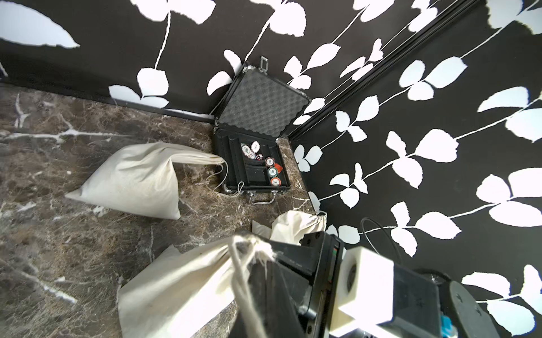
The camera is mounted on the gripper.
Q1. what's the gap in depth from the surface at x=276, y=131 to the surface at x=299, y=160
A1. About 0.220 metres.

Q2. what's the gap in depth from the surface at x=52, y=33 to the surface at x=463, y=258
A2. About 0.224 metres.

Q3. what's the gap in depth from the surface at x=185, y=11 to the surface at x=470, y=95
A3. About 0.180 metres.

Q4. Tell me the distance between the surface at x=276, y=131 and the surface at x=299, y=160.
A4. About 0.279 metres, straight-line.

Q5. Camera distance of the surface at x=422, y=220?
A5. I'd say 0.636 metres.

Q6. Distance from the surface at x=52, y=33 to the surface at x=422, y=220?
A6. They're about 1.039 metres apart.

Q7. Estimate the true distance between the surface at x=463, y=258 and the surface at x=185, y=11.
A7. Roughly 0.952 metres.

